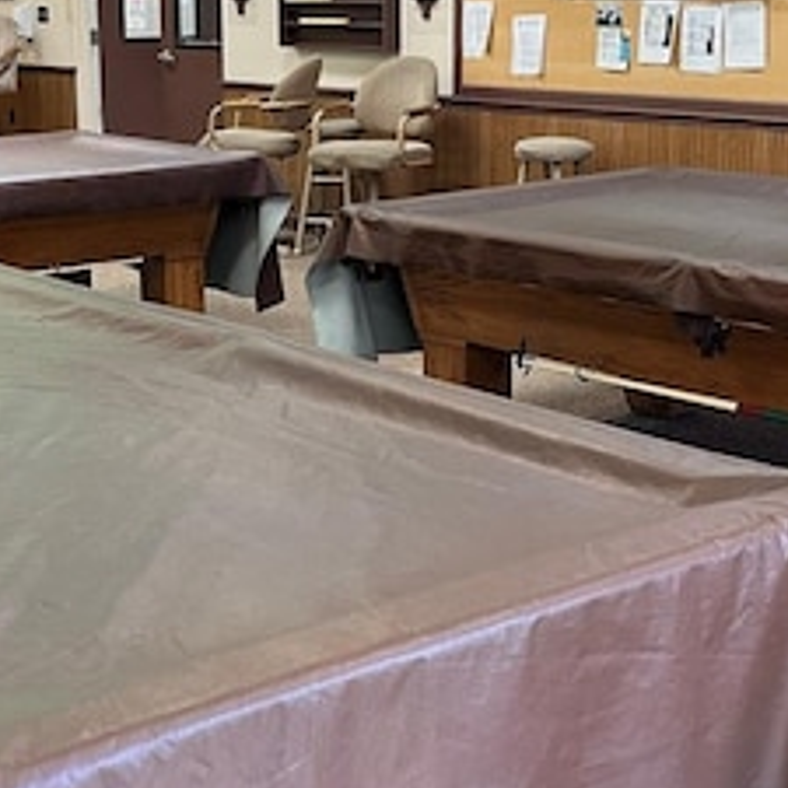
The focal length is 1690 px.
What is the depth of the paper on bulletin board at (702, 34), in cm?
691.0
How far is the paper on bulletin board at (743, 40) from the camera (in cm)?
675.4
